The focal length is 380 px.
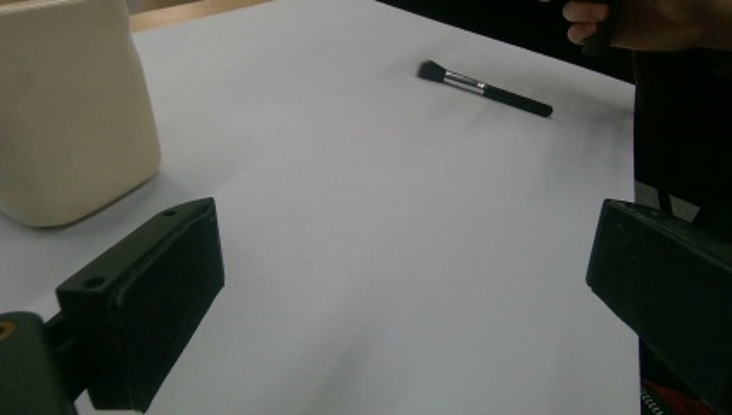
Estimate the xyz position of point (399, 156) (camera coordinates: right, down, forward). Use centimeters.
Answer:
(2.7, -4.1, 30.2)

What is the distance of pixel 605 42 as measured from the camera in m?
0.374

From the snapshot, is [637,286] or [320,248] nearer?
[637,286]

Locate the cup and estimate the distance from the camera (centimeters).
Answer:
(69, 111), 17.0 centimeters

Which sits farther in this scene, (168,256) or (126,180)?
(126,180)

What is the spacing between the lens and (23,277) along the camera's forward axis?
6.96 inches

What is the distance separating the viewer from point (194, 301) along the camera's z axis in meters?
0.079

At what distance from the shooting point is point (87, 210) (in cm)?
20.1

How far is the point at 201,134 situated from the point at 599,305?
0.294 metres

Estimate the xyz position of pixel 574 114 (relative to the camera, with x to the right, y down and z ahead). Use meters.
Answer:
(0.232, -0.103, 0.416)

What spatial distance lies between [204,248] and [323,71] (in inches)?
13.54

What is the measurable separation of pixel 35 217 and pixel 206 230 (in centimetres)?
16.2

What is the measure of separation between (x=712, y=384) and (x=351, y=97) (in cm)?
33.4

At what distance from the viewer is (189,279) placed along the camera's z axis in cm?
7.7

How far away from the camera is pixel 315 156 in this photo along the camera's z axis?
11.18 inches

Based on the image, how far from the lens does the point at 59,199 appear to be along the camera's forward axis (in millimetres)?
185

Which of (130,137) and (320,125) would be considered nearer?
(130,137)

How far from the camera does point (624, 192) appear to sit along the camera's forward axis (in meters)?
0.318
